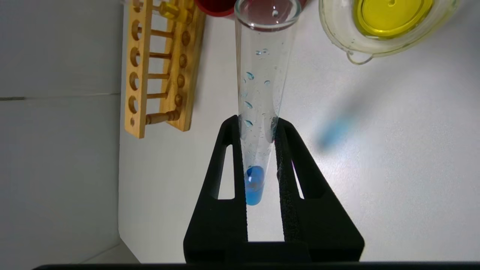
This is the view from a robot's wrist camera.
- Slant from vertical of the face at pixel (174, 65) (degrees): 86
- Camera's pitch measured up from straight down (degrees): 40
